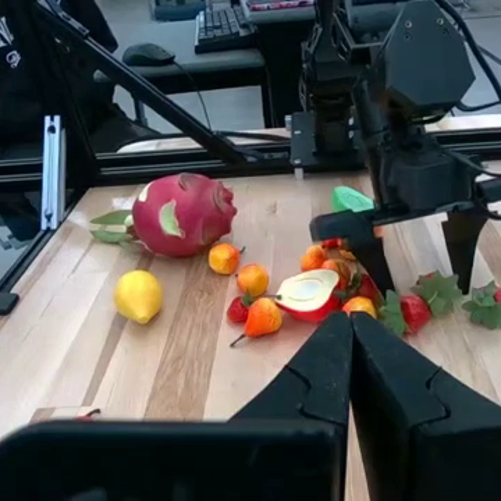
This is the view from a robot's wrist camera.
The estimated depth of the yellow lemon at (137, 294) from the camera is 404mm.
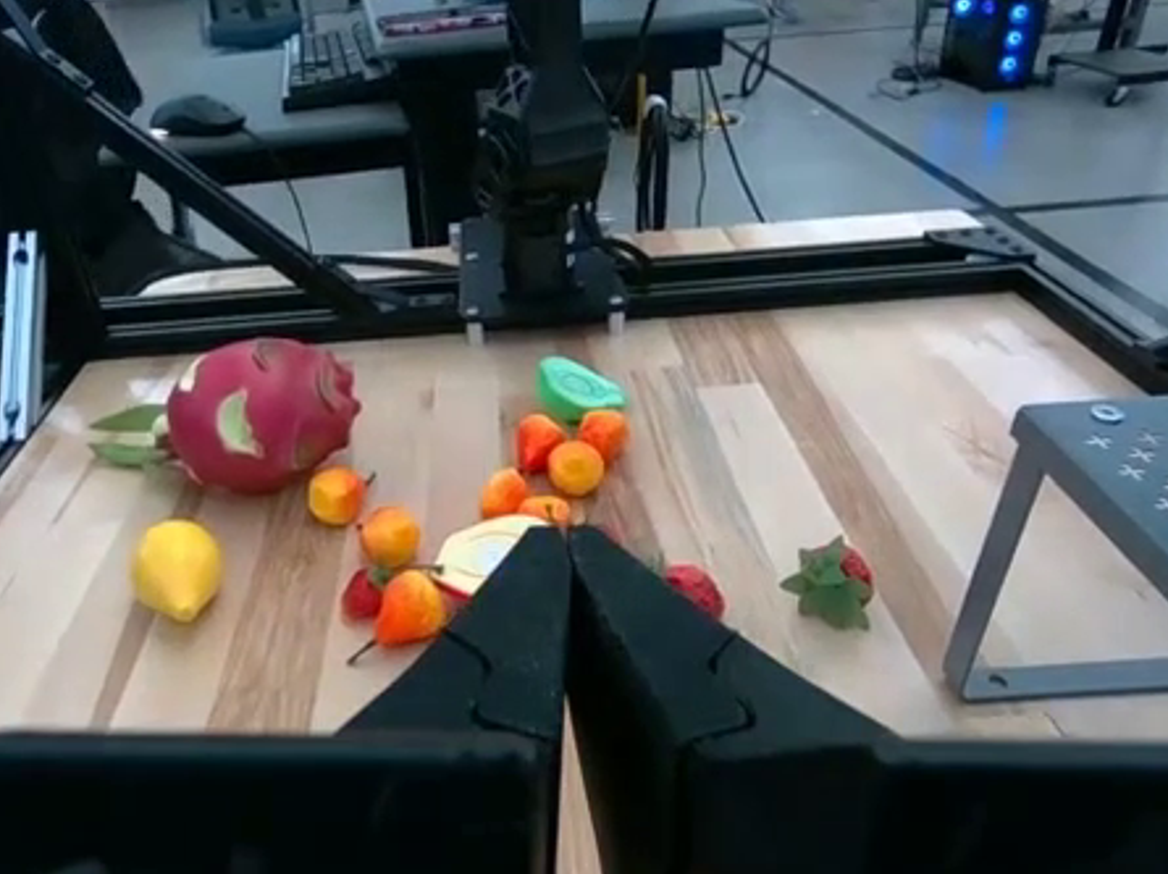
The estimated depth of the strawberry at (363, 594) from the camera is 410mm.
